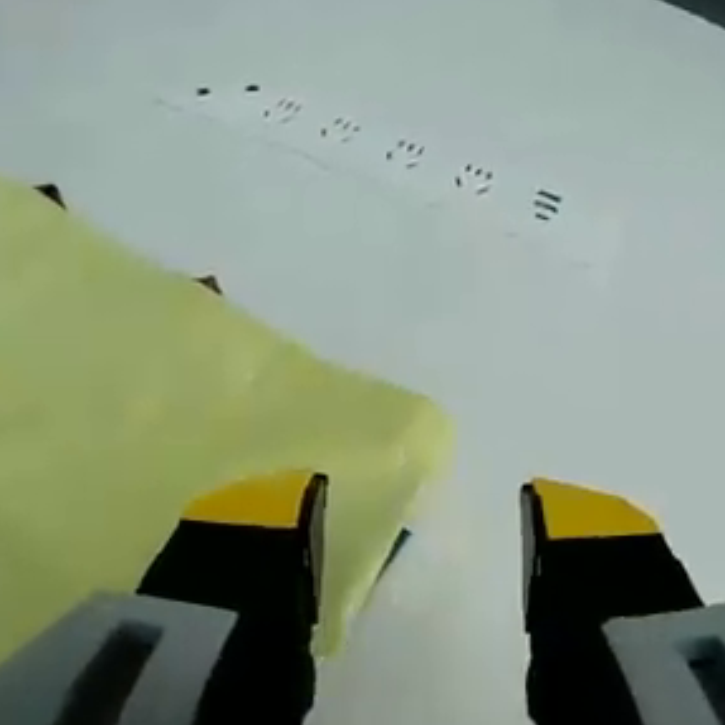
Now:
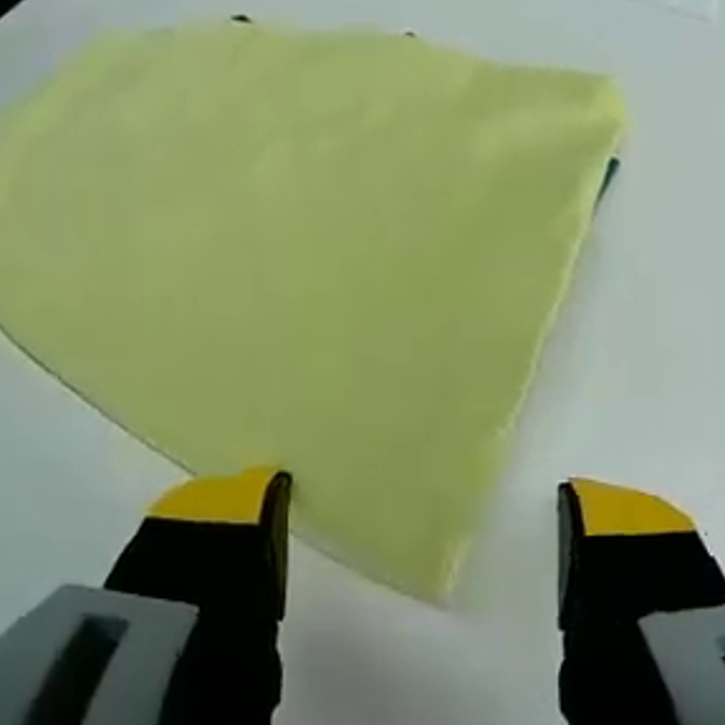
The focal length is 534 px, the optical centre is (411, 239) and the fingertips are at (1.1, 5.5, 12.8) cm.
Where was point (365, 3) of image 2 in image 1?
[188, 189]
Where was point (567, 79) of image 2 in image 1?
[377, 396]
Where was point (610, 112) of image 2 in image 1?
[420, 452]
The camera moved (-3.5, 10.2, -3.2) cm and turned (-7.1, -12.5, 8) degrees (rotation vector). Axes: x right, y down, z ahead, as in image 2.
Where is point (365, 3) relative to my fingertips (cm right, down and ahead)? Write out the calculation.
Match in image 1: (188, 189)
Lens distortion: too large to triangulate
Estimated depth ~ 30.2 cm
Right of the camera ~ -2.9 cm
Down from the camera ~ -14.4 cm
From the fingertips = (right, down, depth) - fingertips = (-2.9, -14.4, 30.2) - (1.1, 5.5, 12.8) = (-4.0, -19.9, 17.4) cm
Is that point where the fingertips would close? no
